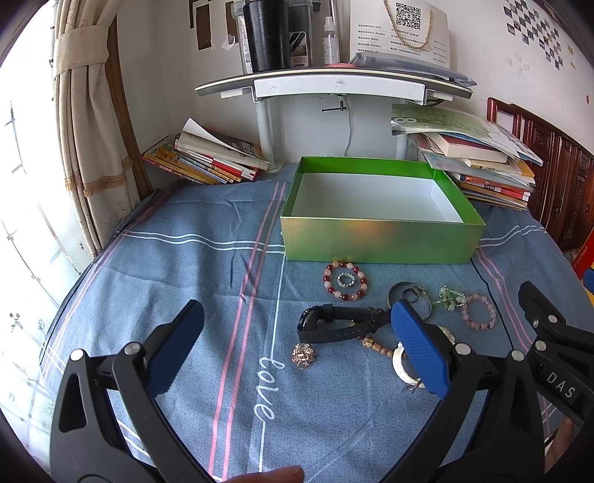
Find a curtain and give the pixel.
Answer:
(85,112)

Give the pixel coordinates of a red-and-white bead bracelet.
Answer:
(345, 281)

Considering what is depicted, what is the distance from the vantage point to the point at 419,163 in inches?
14.91

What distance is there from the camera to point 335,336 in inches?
7.76

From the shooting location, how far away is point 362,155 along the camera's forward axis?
60.1 cm

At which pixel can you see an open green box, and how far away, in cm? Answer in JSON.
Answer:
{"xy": [378, 238], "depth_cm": 26.3}

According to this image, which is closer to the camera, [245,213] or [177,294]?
[177,294]

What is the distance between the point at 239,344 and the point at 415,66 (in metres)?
0.471

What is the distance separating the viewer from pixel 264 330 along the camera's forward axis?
23.0 cm

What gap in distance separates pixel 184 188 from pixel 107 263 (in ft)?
0.896

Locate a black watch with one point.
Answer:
(333, 327)

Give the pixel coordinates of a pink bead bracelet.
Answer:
(478, 311)

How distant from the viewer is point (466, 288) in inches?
9.37

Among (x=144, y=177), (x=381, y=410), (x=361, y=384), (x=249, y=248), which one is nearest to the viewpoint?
(x=381, y=410)

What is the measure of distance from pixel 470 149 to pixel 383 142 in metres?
0.292

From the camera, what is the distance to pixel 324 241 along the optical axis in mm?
279

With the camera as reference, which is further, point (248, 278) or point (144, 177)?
point (144, 177)

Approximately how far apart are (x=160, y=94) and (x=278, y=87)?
0.472m

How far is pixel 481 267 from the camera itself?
258 millimetres

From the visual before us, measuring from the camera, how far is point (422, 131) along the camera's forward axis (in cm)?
30.5

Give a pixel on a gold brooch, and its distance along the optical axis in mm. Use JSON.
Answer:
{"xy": [303, 356], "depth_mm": 194}

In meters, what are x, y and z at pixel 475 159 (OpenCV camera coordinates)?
(0.337, -0.143, 0.315)

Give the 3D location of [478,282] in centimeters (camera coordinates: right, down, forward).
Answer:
(25.4, 6.6, 24.0)
